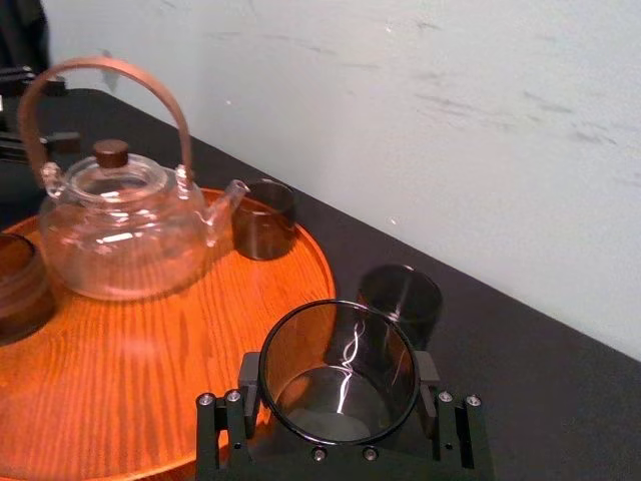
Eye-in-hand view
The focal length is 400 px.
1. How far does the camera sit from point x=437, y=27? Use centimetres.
About 35.5 centimetres from the camera.
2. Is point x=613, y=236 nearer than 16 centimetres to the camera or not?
No.
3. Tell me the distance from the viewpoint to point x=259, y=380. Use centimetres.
Its depth is about 16.3 centimetres.
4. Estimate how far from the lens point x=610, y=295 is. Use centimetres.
I'd estimate 35.9 centimetres.
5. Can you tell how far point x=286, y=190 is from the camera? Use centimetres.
That's 41.7 centimetres.
